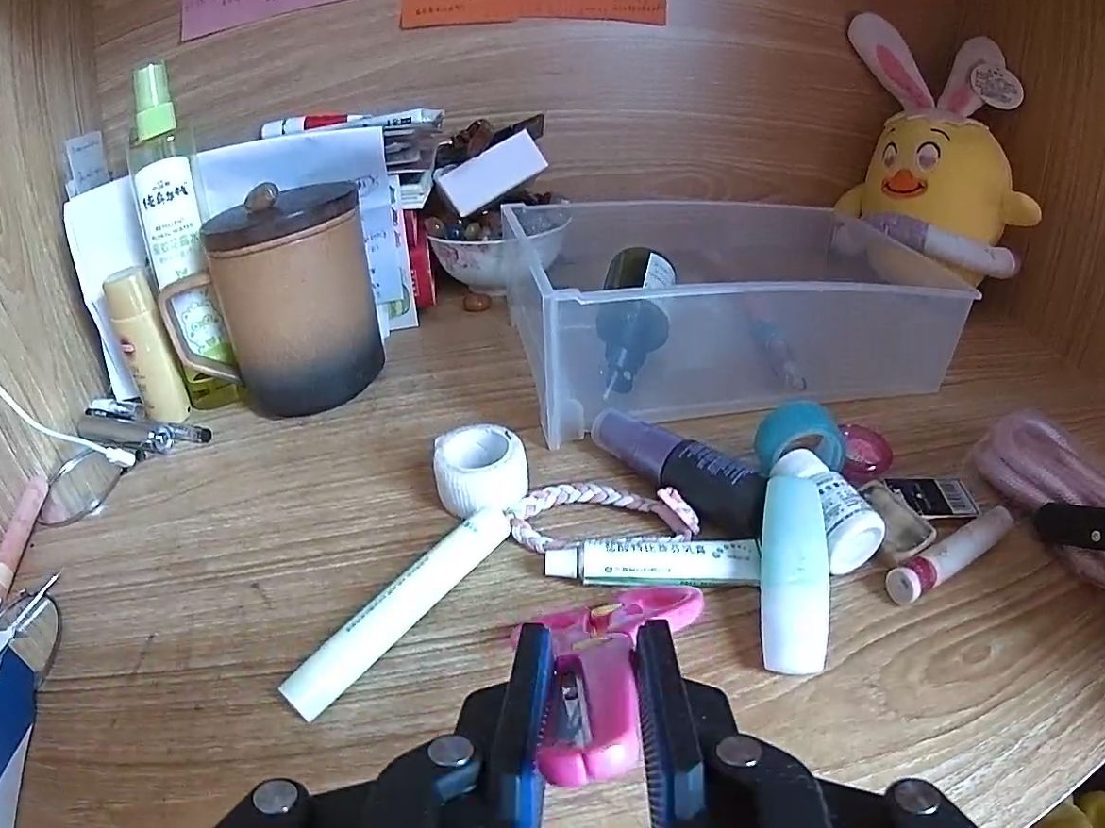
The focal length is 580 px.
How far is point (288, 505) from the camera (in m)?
0.240
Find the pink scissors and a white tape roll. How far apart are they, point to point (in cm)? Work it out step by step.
Pink scissors: pixel (589, 738), depth: about 10.4 cm
White tape roll: pixel (479, 461), depth: about 24.2 cm
Difference across the image: about 7.8 cm
Depth difference = 24.2 - 10.4 = 13.8 cm
Total distance = sqrt(difference across the image^2 + depth difference^2) = sqrt(7.8^2 + 13.8^2) = 15.9 cm
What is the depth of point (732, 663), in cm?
18.6
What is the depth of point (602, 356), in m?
0.245
